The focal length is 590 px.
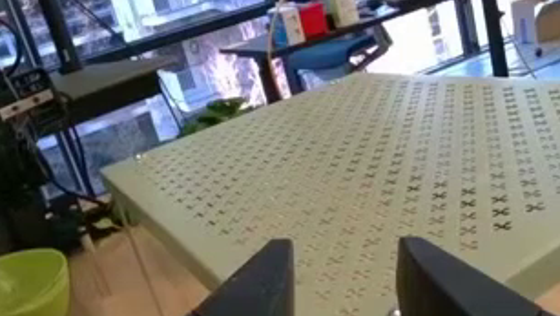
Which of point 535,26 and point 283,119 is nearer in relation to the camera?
point 283,119

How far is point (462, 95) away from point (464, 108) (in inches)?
1.05

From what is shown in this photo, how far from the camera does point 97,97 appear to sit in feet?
3.60

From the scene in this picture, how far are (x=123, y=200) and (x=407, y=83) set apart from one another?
0.21 m

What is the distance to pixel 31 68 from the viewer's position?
22.75 inches

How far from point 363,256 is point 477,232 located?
3.9 centimetres

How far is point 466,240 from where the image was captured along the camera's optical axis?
0.632 feet

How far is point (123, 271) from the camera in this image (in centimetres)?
62.6

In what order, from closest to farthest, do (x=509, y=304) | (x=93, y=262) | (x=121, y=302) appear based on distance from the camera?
(x=509, y=304)
(x=121, y=302)
(x=93, y=262)

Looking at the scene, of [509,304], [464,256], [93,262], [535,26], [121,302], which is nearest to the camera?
[509,304]

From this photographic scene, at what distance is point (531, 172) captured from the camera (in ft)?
0.75

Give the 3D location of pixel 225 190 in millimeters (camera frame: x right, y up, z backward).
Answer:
(-28, -17, -310)

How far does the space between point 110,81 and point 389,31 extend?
328.7 centimetres

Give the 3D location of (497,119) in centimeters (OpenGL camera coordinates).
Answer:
(11.1, 1.9, -29.7)

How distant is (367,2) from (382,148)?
2.72 meters

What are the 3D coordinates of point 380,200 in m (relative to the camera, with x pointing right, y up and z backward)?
(0.042, -0.017, -0.244)

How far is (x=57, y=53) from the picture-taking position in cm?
152.7

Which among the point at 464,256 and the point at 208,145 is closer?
the point at 464,256

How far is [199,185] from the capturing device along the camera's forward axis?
0.33m

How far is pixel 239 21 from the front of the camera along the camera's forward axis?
12.193 ft

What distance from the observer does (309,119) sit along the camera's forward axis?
397mm

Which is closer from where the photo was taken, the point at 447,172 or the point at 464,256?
the point at 464,256

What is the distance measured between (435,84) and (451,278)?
32.8 cm
